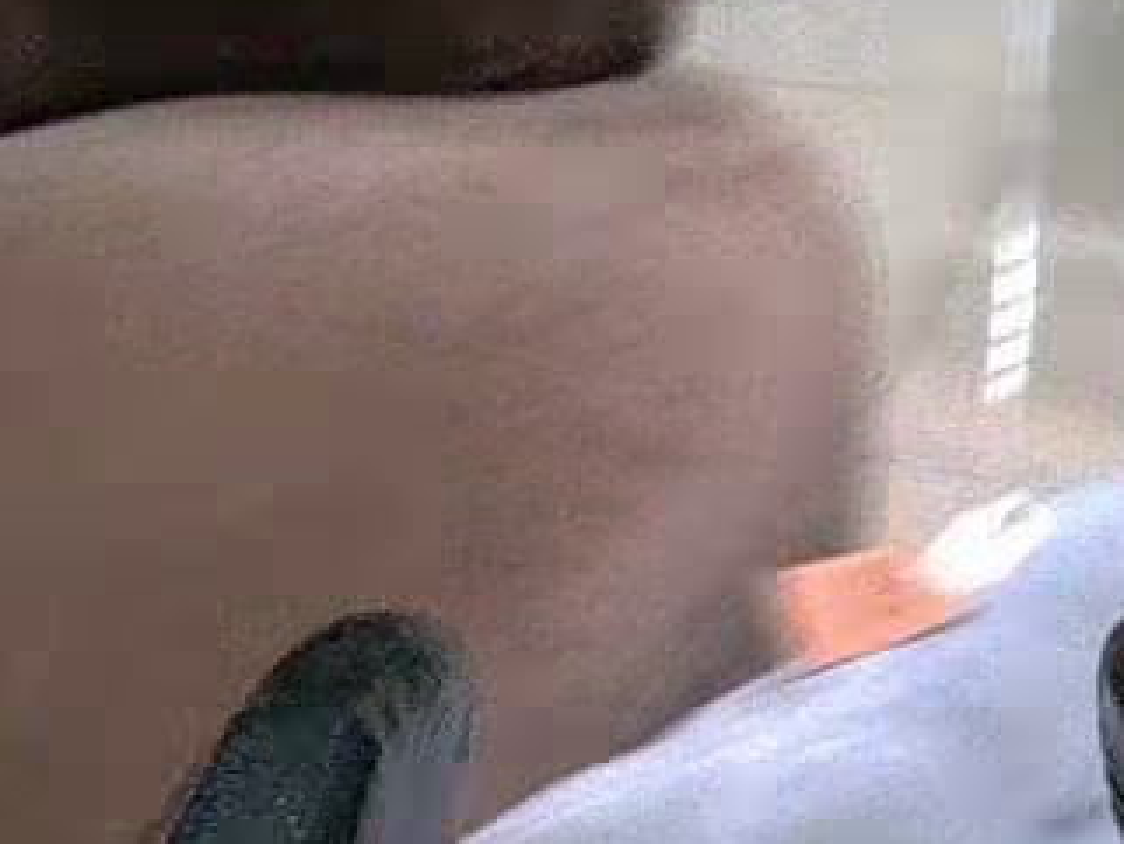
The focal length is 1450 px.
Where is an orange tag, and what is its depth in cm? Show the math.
Position in the image: (856, 607)
Opposite edges: (787, 623), (929, 585)
Apparent span = √((929 − 787)² + (623 − 585)²) = 147 px
Actual span ≈ 4.2 cm
Distance = focal length × actual span / apparent span = 1450 × 4.2 / 147 = 41.4 cm
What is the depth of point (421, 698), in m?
0.084
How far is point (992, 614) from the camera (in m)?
0.401
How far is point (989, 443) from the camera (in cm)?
100.8
